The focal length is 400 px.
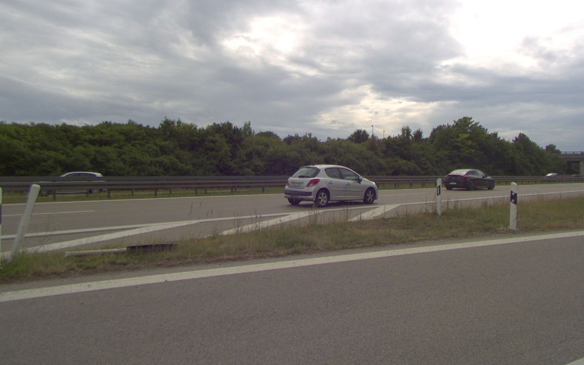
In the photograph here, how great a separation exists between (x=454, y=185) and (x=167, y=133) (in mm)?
30560

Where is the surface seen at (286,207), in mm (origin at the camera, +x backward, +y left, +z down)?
(-12571, 161, 745)

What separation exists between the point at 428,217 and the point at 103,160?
30.7m

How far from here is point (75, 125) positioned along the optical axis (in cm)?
3755

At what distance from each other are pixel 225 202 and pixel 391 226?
7.27 meters

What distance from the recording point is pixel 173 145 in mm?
41094

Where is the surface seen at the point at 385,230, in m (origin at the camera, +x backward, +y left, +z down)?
(-8.01, -1.88, 0.93)

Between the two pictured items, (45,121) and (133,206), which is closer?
(133,206)

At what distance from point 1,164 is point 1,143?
1627 millimetres

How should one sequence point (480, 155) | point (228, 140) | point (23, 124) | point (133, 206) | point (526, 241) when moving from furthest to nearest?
point (480, 155), point (228, 140), point (23, 124), point (133, 206), point (526, 241)

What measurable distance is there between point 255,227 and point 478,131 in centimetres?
8087

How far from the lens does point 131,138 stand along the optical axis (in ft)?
126

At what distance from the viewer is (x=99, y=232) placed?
26.2 feet

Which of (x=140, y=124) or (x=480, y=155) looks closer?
(x=140, y=124)

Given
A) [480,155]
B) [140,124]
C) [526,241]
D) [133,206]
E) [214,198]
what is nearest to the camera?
[526,241]

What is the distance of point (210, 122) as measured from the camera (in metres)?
47.2

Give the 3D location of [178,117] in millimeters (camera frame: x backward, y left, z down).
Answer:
(-44713, 12605, -6947)

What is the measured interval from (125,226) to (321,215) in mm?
4959

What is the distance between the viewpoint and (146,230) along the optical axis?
843 cm

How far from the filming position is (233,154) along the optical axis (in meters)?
44.1

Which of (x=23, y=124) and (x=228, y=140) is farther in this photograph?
(x=228, y=140)

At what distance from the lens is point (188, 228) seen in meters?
8.70

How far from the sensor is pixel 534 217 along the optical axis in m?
11.1
